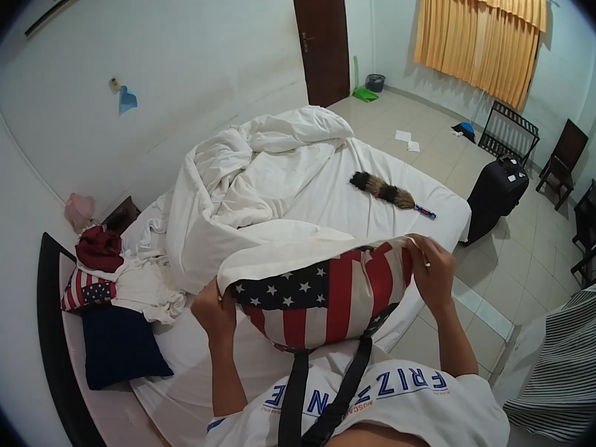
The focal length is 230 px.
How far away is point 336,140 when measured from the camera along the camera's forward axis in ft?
4.18

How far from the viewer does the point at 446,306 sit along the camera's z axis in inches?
11.92

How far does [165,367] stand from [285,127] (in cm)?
135.2

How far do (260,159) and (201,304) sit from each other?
3.233ft

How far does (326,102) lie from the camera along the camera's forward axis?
8.898 feet

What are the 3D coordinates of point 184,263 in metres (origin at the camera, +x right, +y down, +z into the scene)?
(-0.480, 0.169, 0.871)

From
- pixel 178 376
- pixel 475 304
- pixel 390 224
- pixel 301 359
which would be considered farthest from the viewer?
pixel 475 304

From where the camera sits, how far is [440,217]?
0.94m

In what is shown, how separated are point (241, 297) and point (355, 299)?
19.7cm

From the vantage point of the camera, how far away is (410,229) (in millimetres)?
934

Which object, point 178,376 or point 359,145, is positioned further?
point 359,145

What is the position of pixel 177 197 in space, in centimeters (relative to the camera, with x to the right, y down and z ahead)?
(-62.8, -13.8, 107.1)

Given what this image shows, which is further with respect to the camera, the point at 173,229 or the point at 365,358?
the point at 173,229

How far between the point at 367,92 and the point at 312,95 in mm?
932

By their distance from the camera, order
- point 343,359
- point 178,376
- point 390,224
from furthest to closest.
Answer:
point 390,224, point 178,376, point 343,359

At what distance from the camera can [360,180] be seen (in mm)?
1090

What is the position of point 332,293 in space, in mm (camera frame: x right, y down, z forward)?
(58, 118, 371)

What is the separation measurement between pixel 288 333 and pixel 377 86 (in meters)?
3.54

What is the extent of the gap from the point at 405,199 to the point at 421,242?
2.436ft

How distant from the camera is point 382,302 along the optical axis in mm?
366

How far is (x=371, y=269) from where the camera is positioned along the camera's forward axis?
0.36m

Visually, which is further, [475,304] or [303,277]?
[475,304]

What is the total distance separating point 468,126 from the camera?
6.789ft
